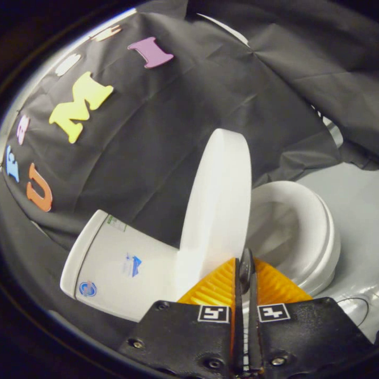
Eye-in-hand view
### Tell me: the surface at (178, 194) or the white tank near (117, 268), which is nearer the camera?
The white tank near (117, 268).

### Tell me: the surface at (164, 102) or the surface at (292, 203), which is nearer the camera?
The surface at (292, 203).

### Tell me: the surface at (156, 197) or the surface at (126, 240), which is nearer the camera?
The surface at (126, 240).

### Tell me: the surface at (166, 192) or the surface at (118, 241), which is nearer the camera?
The surface at (118, 241).

